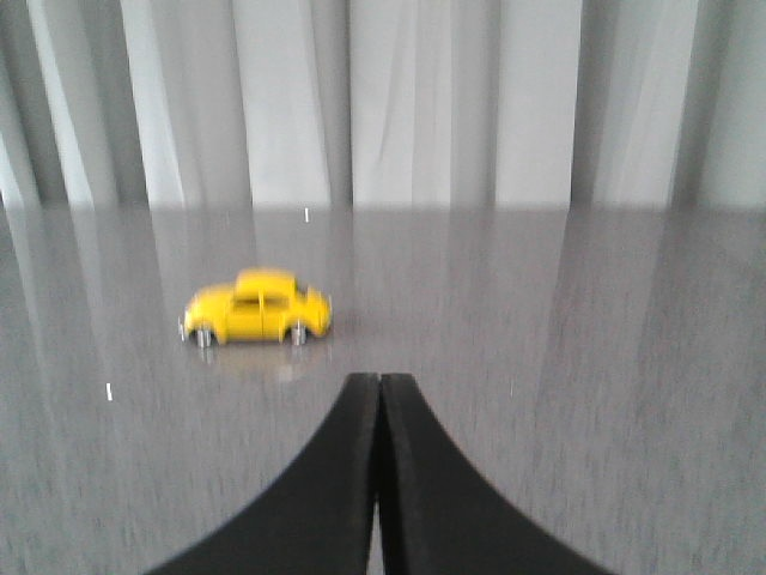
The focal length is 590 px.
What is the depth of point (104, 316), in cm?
47.2
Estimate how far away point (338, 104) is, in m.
0.728
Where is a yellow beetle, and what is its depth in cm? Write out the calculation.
Pixel: (257, 312)
Edges: (186, 309), (331, 304)
Size in the image = sqrt((331 - 186)**2 + (309 - 304)**2) = 145 px
Physical size ~ 10.6 cm
Depth = focal length * physical size / size in the image = 590 * 10.6 / 145 = 43.1 cm
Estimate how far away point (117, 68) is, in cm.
70.3
